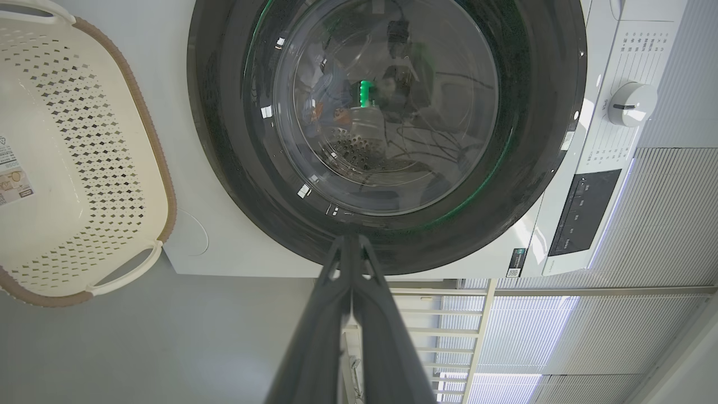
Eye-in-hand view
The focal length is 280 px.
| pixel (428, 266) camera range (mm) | 393 |
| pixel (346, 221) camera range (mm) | 391 |
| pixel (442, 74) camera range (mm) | 333 |
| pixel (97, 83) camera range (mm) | 324 |
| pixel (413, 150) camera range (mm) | 382 |
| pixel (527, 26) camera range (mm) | 262 |
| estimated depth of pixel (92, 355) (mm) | 373 |
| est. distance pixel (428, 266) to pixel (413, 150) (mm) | 168 |
